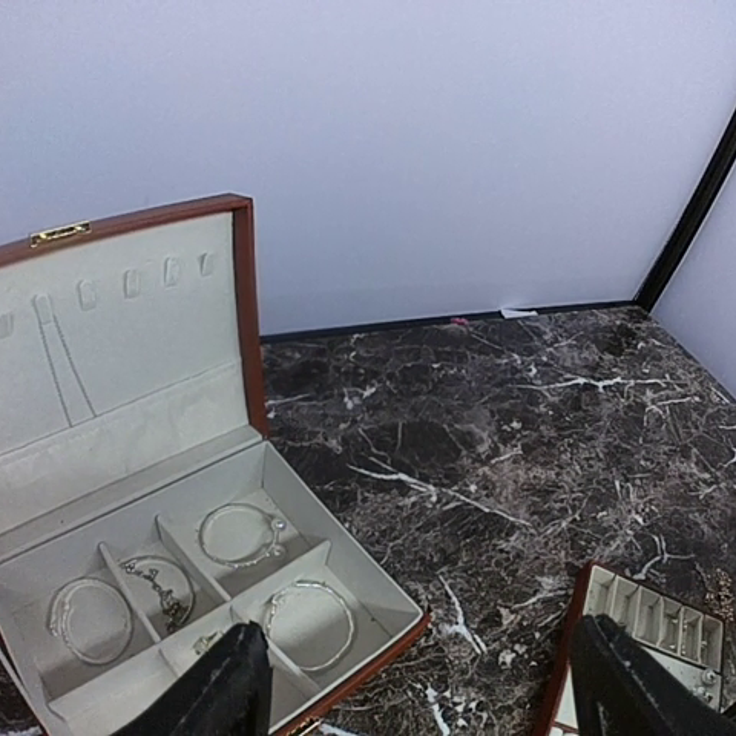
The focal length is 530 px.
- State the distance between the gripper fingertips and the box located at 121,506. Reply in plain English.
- roughly 27.7 centimetres
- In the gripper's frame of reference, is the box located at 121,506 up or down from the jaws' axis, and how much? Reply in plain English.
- The gripper should go 11.2 centimetres down.
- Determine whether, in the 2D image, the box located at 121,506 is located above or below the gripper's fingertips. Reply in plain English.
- The box located at 121,506 appears above the gripper's fingertips in the 2D image.
